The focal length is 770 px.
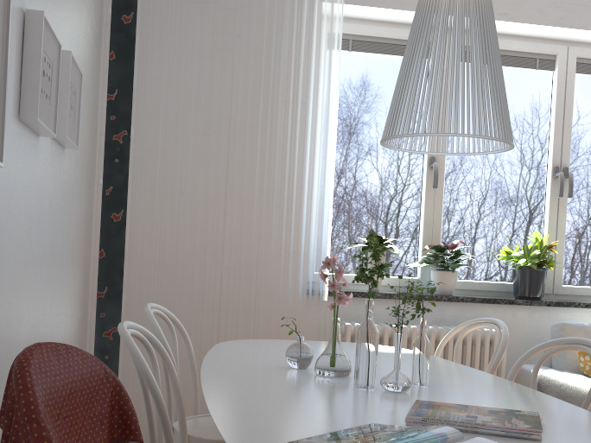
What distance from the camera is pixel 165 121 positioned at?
152 inches

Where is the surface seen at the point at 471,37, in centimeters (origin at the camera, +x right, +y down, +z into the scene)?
(37, -38, 163)

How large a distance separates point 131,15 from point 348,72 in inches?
48.2

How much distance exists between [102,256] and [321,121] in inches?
51.8

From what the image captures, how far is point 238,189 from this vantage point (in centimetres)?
391

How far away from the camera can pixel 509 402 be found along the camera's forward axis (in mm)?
1889

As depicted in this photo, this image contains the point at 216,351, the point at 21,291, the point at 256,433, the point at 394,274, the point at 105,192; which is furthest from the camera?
the point at 394,274

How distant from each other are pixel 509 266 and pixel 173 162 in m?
2.04

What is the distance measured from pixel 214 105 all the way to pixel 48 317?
1.69 metres

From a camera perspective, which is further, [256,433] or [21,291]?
[21,291]

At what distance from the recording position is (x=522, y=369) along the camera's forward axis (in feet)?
12.9

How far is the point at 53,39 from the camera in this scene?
2106 mm

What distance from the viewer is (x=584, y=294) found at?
14.8 ft

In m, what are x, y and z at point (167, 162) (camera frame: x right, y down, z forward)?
(-0.65, -0.29, 3.88)

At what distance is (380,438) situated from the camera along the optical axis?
134 centimetres

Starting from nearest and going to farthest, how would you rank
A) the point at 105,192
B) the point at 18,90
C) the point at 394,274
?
the point at 18,90 < the point at 105,192 < the point at 394,274

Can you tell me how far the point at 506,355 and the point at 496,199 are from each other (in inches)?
38.4

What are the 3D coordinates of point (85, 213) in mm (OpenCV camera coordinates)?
(-946, -34, 3461)

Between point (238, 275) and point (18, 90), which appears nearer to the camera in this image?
point (18, 90)

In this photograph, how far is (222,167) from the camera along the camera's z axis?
390 cm

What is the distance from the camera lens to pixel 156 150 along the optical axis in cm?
388

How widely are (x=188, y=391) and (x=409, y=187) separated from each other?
169 centimetres

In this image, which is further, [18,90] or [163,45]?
[163,45]
